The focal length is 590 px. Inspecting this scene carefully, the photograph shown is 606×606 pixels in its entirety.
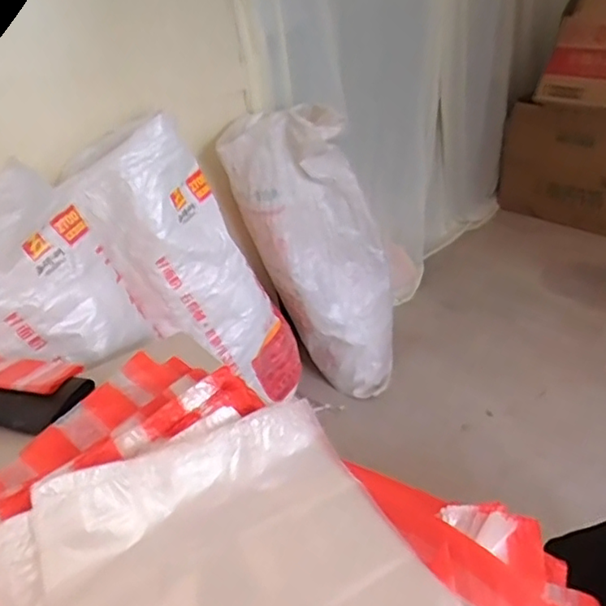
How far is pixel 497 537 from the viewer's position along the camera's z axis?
488mm

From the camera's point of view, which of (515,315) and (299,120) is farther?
(515,315)

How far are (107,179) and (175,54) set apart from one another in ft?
1.274

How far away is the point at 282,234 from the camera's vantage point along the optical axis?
4.126ft

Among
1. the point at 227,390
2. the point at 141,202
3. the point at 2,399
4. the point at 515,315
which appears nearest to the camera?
the point at 227,390

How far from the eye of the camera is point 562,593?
47.5cm

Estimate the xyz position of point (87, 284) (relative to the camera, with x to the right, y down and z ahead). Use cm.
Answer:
(-33.8, -2.9, 92.4)

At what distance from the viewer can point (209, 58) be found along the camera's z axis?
125.2 centimetres

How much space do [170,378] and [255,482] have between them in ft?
0.570

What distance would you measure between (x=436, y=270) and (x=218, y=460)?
4.340 ft

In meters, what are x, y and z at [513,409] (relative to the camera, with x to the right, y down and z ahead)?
(0.474, 0.240, 1.327)

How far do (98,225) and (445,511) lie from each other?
0.792 meters

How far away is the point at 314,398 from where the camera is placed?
58.16 inches

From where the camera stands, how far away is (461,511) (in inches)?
19.78

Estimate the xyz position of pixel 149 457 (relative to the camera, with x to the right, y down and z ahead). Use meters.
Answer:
(-0.138, 0.139, 0.531)

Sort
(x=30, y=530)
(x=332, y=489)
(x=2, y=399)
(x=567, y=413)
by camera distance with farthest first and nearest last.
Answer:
(x=567, y=413)
(x=2, y=399)
(x=332, y=489)
(x=30, y=530)

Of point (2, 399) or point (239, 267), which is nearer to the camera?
point (2, 399)

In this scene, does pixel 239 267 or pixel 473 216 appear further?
pixel 473 216

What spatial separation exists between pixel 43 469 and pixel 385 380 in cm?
93.6

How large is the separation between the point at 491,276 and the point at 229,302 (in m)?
0.942

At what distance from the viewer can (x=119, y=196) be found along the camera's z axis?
1.001 metres

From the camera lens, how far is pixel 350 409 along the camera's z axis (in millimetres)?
1348

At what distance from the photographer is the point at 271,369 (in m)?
1.276
